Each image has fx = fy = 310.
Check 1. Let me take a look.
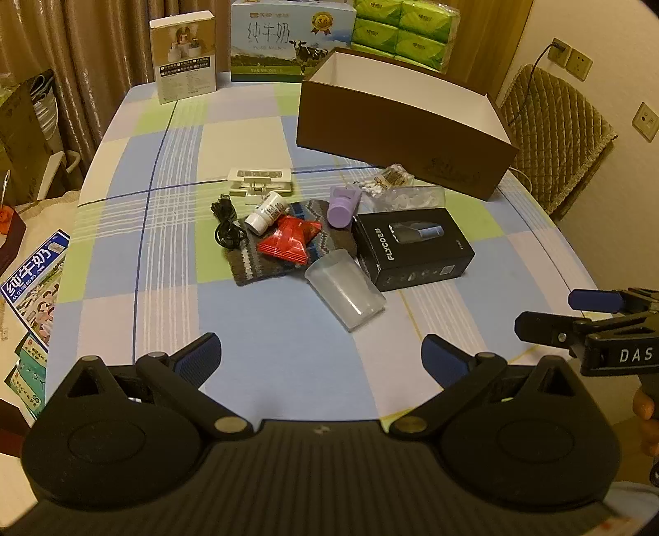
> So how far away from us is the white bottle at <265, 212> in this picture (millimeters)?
326 mm
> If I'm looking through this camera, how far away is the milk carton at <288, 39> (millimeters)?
545 mm
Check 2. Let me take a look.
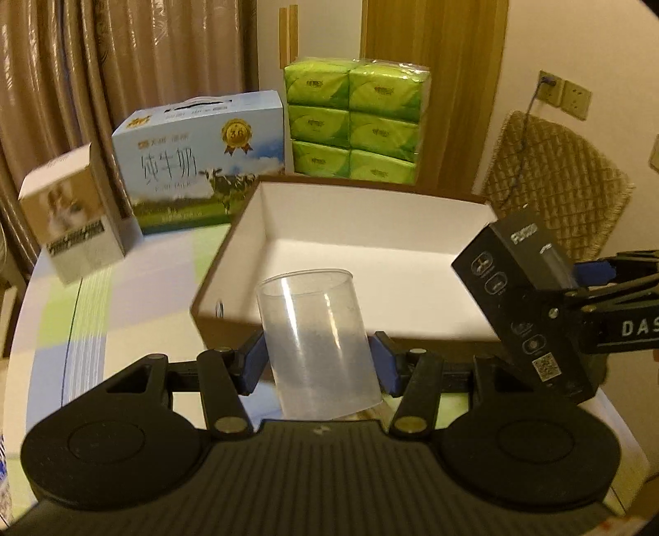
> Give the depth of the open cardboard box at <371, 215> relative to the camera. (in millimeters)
439 mm
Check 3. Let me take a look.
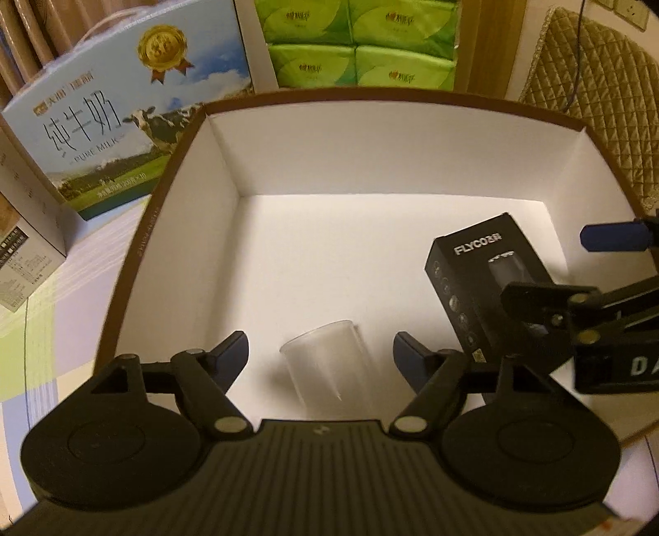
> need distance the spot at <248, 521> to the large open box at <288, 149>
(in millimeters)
257 mm
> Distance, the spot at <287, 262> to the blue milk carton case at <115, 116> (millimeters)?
232 mm
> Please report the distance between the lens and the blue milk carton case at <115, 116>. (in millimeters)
232 mm
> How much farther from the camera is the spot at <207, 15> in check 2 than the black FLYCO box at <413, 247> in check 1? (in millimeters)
575 mm
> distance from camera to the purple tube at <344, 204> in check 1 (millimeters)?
341 mm
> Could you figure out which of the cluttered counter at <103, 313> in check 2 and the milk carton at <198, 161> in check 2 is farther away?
the milk carton
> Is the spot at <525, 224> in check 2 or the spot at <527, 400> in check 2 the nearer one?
the spot at <527, 400> in check 2
